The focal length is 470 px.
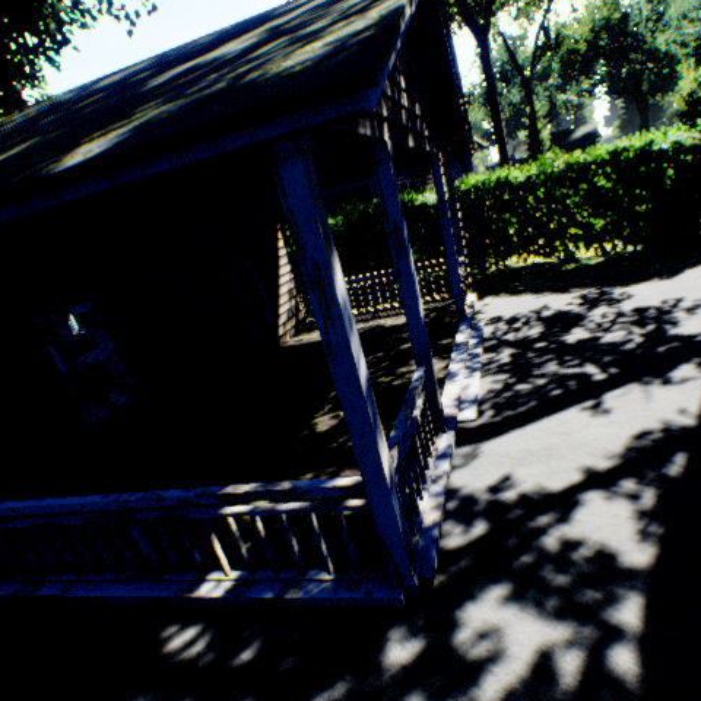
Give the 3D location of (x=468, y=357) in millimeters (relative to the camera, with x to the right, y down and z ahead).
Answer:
(2179, 143, 8444)

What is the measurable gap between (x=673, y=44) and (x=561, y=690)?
3226 inches

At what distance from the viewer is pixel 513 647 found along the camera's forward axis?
310 centimetres

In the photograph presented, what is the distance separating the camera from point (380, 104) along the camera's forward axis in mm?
4924

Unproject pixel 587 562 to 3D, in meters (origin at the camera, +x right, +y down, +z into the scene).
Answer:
(1.97, 1.76, 3.60)

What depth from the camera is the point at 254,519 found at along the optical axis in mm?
3944

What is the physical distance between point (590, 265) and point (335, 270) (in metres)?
12.4

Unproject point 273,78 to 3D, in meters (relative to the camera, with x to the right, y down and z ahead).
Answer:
(-0.37, -1.36, 2.52)

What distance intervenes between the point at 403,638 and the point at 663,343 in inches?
248

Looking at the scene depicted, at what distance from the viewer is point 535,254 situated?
46.2 feet

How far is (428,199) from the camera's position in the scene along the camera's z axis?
1482cm

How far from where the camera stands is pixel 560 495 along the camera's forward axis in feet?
14.6

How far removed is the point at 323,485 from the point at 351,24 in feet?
10.4

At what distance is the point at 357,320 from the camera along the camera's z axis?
43.6ft

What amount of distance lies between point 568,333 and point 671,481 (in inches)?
185

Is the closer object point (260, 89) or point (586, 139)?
point (260, 89)

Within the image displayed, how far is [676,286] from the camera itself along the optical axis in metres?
9.46

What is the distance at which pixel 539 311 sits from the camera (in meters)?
10.2

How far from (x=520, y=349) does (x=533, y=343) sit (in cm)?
32

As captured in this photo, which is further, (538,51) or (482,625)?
(538,51)

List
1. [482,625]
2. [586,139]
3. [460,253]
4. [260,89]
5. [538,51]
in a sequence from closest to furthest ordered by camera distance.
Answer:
[260,89]
[482,625]
[460,253]
[538,51]
[586,139]

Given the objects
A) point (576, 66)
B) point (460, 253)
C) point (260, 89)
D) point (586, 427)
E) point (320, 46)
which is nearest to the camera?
point (260, 89)

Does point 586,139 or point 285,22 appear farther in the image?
point 586,139
